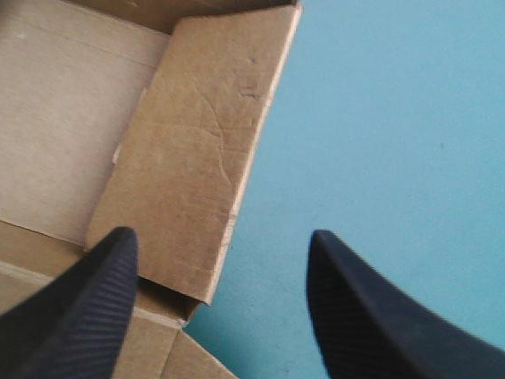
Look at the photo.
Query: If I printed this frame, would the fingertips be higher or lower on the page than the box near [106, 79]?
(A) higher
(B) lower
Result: (B)
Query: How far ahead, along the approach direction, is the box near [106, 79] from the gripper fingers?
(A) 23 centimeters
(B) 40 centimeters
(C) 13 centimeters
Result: (A)
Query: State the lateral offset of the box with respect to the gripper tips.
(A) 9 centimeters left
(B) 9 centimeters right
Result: (A)
